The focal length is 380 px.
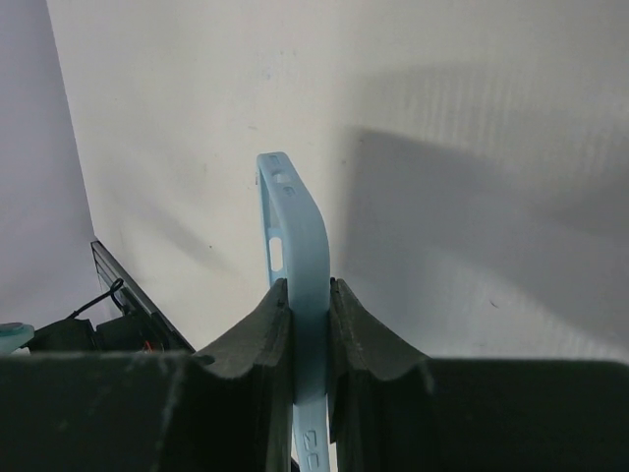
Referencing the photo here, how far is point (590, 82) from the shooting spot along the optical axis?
10.8 centimetres

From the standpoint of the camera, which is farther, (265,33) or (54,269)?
(54,269)

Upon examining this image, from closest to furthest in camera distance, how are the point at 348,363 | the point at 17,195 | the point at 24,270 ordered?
1. the point at 348,363
2. the point at 17,195
3. the point at 24,270

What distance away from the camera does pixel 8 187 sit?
673 millimetres

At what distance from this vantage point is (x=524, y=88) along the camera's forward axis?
0.121m

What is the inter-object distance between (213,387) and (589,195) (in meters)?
0.125

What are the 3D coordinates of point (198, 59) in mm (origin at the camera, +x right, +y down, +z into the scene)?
(-87, -132, 281)

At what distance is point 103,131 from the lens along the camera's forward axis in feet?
1.719

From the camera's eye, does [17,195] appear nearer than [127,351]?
No

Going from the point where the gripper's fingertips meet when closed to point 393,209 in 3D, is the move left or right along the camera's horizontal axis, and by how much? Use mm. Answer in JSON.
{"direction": "right", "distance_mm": 37}

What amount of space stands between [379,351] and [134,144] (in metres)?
0.445

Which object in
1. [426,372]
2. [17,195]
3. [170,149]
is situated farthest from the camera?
[17,195]

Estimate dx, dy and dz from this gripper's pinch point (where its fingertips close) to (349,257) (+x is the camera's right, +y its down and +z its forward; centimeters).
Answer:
(1.9, -0.8, 5.6)

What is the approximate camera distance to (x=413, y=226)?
17.0cm

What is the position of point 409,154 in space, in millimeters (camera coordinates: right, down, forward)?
(39, -35, 160)

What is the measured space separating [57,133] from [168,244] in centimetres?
44.4

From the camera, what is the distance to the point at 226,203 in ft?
0.986

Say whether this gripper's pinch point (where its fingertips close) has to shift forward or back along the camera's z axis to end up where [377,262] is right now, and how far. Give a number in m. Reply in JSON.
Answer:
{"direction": "forward", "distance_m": 0.042}

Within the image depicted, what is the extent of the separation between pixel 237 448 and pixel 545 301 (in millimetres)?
127

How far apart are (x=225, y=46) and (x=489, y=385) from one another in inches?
10.49

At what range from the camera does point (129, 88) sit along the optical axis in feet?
1.344

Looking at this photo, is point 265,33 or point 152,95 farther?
point 152,95

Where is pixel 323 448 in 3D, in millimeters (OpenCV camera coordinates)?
(3, 69, 125)

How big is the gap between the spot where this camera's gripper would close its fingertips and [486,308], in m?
0.070

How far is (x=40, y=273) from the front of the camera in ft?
2.503

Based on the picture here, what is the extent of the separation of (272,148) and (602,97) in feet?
0.552

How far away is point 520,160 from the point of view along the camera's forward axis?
12.7 centimetres
